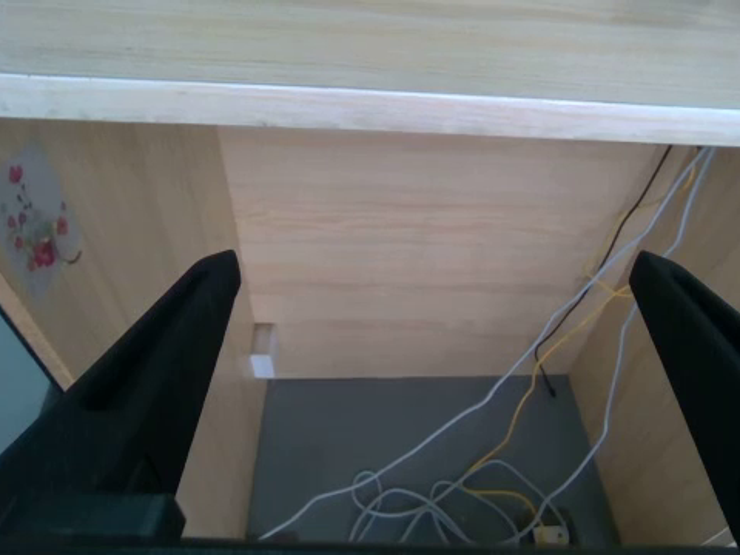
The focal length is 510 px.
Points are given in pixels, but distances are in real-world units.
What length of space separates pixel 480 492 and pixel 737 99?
94.1 cm

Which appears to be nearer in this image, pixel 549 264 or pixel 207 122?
pixel 207 122

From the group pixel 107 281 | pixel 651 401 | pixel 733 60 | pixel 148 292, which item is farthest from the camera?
pixel 651 401

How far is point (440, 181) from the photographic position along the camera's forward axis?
0.784 metres

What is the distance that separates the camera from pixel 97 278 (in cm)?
40.0

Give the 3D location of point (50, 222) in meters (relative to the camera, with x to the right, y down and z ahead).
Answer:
(-0.207, -0.035, 0.341)

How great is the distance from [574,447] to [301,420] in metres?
0.596

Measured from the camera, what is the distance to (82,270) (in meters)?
0.379

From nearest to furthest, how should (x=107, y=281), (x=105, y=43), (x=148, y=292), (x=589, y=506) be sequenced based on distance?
1. (x=105, y=43)
2. (x=107, y=281)
3. (x=148, y=292)
4. (x=589, y=506)

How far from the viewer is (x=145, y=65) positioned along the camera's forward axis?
22.2 cm

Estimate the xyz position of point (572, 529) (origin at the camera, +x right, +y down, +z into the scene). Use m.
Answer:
(0.404, 0.506, 0.984)

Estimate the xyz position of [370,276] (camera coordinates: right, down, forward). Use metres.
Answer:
(0.000, 0.002, 0.929)

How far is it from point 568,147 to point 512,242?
0.641ft

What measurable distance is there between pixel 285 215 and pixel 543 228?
1.423 feet

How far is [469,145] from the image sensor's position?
0.744 metres

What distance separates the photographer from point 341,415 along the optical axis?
43.35 inches

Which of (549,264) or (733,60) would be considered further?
(549,264)

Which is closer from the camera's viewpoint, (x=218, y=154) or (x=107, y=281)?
(x=107, y=281)

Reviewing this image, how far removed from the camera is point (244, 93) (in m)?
0.222

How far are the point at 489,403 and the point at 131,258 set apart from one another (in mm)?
878

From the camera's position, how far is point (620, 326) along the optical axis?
3.173 ft

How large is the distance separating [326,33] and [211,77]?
0.201 feet

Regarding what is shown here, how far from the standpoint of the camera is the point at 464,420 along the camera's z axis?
1105 mm
